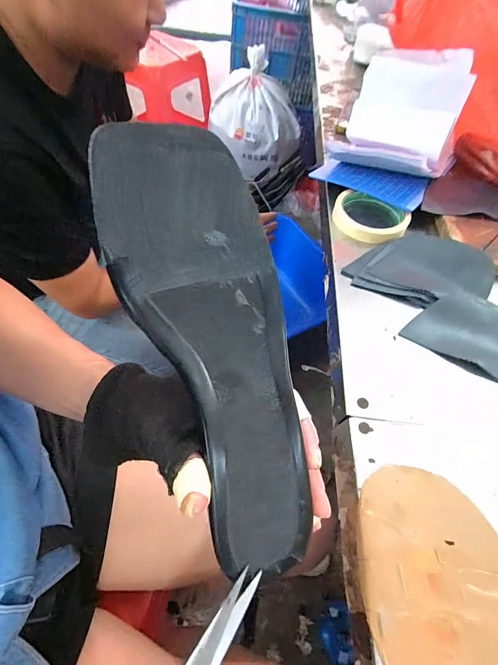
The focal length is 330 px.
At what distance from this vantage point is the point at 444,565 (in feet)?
0.75

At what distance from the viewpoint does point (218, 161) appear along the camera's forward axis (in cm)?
16.6

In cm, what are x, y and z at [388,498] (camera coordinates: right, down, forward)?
(10.5, 12.4, 25.1)

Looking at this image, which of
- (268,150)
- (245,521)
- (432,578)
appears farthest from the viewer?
(268,150)

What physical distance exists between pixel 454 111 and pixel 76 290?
1.997 ft

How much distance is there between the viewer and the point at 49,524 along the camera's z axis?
0.893 feet

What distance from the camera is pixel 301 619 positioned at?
2.460 ft

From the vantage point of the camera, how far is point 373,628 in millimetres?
208

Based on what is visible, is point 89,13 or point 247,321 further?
point 89,13

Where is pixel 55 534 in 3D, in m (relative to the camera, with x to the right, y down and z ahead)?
(-0.157, 0.163, 0.272)

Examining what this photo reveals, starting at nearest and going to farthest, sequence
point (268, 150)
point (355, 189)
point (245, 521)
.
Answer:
point (245, 521)
point (355, 189)
point (268, 150)

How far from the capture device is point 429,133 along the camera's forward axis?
41.9cm

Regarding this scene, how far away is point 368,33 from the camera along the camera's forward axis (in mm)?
674

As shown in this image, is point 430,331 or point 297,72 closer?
point 430,331

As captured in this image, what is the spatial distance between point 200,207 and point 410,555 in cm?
26.3

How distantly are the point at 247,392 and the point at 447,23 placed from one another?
0.48 meters

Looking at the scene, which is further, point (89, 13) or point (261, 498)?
point (89, 13)

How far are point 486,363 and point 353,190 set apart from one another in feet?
0.85

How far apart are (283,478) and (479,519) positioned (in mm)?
183

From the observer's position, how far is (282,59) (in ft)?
4.22

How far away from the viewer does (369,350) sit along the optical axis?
329 millimetres

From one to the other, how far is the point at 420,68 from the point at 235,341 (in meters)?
0.41

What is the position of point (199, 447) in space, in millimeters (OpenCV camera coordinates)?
(-24, 57, 165)
